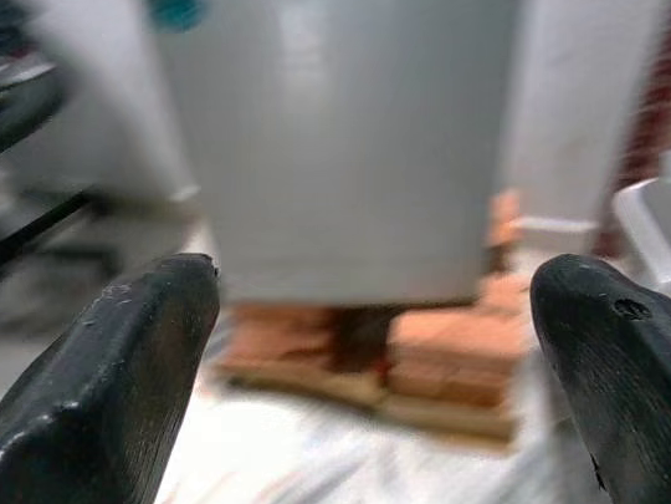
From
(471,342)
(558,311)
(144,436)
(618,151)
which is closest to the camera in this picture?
(144,436)

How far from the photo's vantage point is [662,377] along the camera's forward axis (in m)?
0.06

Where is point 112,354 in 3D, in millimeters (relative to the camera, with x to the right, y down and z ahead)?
(-28, 13, 64)

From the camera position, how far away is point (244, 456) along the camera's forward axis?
879mm

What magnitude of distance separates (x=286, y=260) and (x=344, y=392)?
0.28 metres

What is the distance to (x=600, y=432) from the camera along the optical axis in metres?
0.07

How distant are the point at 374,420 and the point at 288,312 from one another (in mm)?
260

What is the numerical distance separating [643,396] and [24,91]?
1.25 m

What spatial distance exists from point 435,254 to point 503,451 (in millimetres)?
362

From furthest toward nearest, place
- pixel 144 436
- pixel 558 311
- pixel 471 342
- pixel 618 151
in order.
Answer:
pixel 618 151
pixel 471 342
pixel 558 311
pixel 144 436

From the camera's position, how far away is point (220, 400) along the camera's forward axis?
3.185ft

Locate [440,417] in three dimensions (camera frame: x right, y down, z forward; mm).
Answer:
(180, 284, 866)

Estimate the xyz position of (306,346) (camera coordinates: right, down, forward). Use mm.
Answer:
(-56, 180, 969)

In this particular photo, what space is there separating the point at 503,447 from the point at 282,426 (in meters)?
0.39

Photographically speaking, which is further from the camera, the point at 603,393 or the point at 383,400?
the point at 383,400

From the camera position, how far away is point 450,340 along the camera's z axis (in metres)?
0.82

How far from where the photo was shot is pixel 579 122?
1.00m

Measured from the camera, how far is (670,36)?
0.87 meters

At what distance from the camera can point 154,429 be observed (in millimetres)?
73

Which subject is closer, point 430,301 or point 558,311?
point 558,311

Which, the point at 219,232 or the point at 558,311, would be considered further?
the point at 219,232

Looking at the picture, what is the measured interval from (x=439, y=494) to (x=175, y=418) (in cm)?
83.6

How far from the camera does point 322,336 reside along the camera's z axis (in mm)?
986
